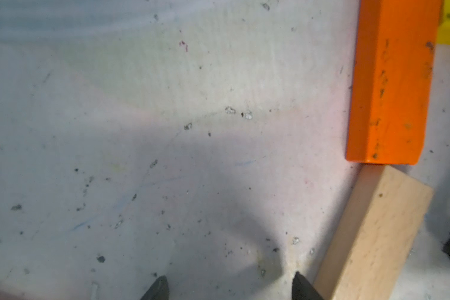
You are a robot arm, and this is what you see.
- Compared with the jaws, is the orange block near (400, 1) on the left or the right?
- From what I can see, right.
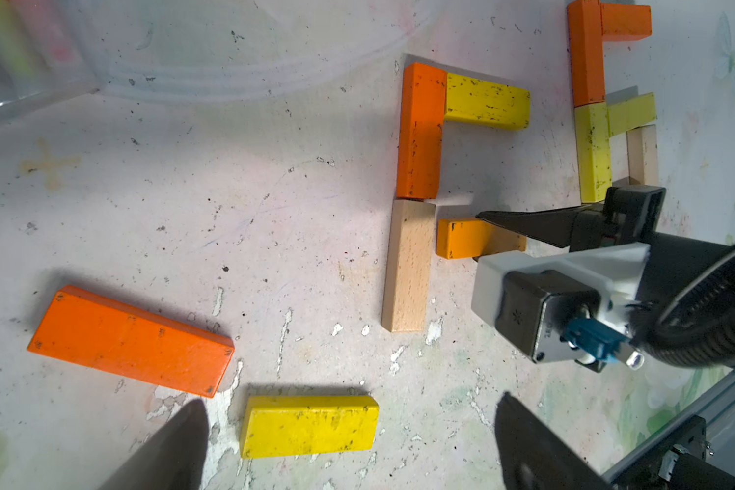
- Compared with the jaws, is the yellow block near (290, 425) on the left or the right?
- From what I can see, left.
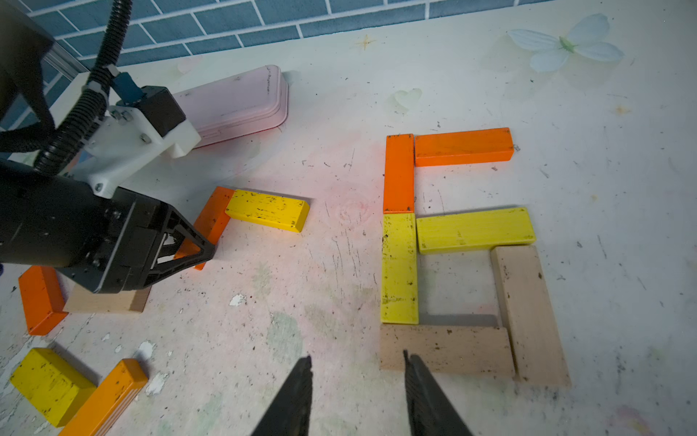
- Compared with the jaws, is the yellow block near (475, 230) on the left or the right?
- From what I can see, right.
